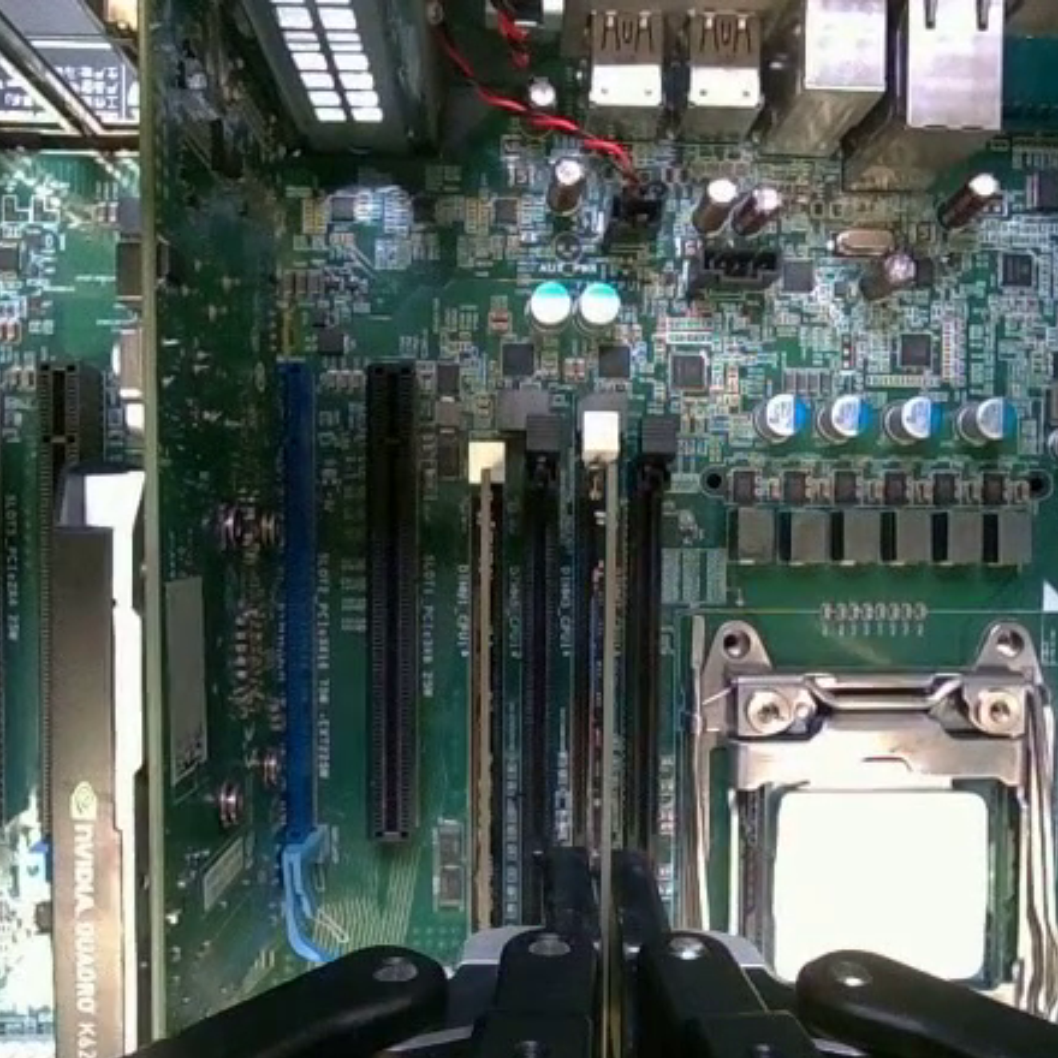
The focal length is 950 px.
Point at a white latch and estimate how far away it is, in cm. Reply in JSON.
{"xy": [599, 434], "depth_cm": 16.7}
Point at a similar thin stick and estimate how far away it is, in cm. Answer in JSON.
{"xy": [484, 698], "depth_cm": 18.2}
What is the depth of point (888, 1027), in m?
0.094
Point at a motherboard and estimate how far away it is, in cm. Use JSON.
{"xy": [361, 268], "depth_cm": 18.4}
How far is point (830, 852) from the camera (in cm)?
18.4
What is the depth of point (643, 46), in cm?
16.7
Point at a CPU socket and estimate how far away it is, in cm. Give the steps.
Pixel: (886, 821)
Edge pixels: (693, 819), (1054, 819)
Apparent span = 1054 - 693 = 361 px
Actual span: about 7.3 cm
Distance = focal length * actual span / apparent span = 950 * 7.3 / 361 = 19.2 cm
